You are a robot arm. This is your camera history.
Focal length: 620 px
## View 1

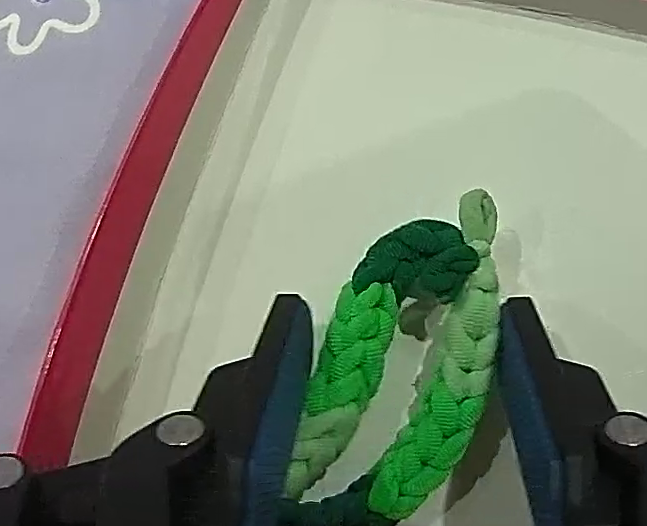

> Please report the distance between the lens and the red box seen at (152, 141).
Roughly 131mm.
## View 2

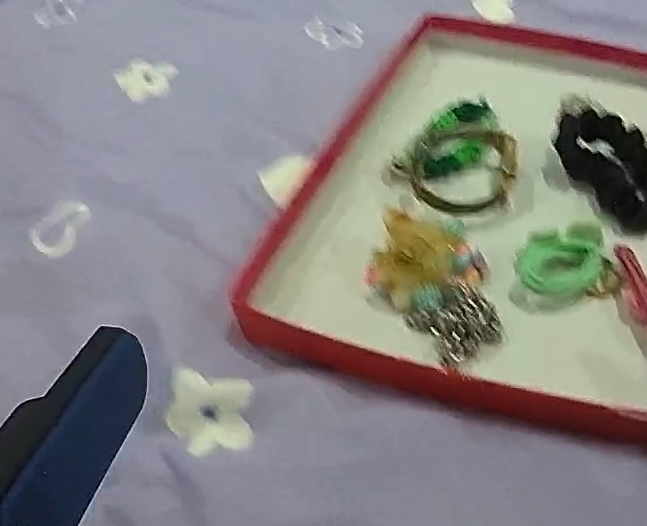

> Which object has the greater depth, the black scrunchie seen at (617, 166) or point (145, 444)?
The black scrunchie seen at (617, 166).
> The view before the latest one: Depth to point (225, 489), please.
Roughly 79mm.
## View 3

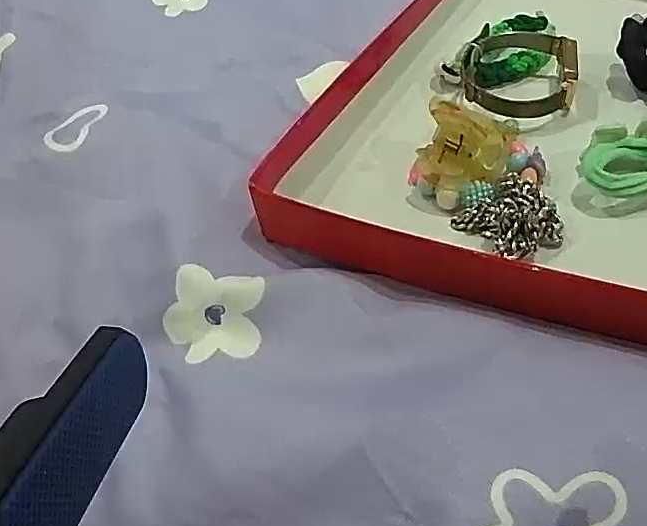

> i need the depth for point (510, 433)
Roughly 166mm.
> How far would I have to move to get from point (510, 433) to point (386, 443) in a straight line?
Roughly 35mm.
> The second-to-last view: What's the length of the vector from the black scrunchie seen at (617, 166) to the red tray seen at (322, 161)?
Roughly 165mm.
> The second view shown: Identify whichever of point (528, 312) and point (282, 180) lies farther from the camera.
Point (282, 180).
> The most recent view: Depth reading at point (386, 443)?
Roughly 174mm.
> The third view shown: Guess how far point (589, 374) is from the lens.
Roughly 176mm.
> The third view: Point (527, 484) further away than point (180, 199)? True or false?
False.
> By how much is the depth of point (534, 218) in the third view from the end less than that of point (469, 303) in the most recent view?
63mm.
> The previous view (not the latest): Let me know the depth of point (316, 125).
Roughly 374mm.
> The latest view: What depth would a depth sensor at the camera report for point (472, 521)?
Roughly 146mm.
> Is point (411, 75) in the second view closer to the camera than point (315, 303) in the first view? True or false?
False.
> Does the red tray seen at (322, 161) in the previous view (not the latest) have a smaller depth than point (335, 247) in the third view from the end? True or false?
False.
